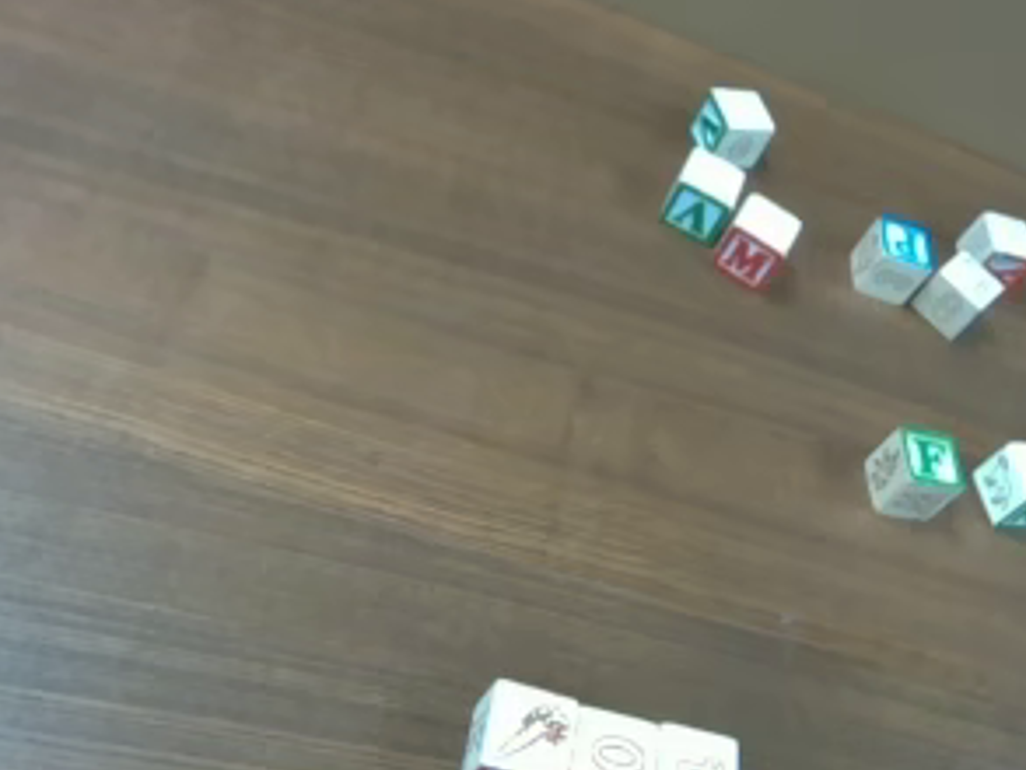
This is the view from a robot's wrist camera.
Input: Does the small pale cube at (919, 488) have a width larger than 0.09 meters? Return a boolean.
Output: false
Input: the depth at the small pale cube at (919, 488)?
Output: Somewhere near 0.500 meters.
